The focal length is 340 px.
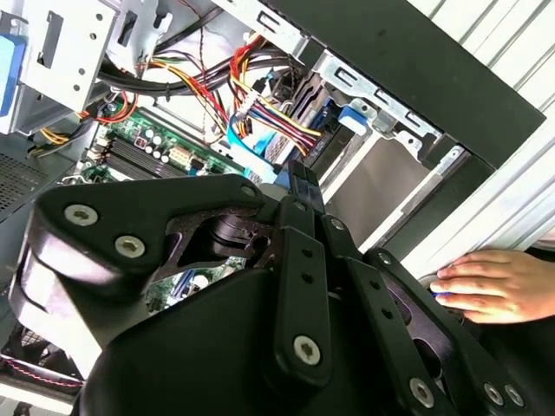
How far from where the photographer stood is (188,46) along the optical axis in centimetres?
32.2

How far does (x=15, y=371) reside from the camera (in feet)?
1.05

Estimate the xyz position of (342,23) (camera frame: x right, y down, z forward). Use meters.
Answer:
(0.032, -0.086, 0.161)

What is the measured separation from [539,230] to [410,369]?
1.538 feet

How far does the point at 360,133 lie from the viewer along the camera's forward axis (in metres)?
0.20

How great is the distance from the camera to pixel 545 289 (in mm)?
411

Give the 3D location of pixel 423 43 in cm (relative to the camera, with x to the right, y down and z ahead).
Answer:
(7.2, -7.9, 16.5)

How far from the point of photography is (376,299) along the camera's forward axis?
0.09 meters

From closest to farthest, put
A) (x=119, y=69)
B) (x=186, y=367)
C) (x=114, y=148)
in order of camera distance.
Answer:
(x=186, y=367), (x=119, y=69), (x=114, y=148)

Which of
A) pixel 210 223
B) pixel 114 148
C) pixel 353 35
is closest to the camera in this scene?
pixel 210 223

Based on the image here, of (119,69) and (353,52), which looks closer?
(353,52)

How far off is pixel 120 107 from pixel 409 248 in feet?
0.97

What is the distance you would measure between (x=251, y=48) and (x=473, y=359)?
195 millimetres

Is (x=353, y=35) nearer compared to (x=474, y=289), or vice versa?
(x=353, y=35)

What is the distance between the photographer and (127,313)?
70mm

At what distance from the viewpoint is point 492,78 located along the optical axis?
6.81 inches

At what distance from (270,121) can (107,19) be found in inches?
3.88

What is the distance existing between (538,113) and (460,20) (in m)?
0.18

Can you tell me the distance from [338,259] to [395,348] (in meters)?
0.04

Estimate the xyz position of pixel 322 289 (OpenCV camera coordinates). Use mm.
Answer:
(11, 20, 82)

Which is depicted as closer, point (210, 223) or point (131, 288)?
point (131, 288)

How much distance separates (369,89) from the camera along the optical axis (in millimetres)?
181

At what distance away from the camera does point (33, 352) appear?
337 millimetres
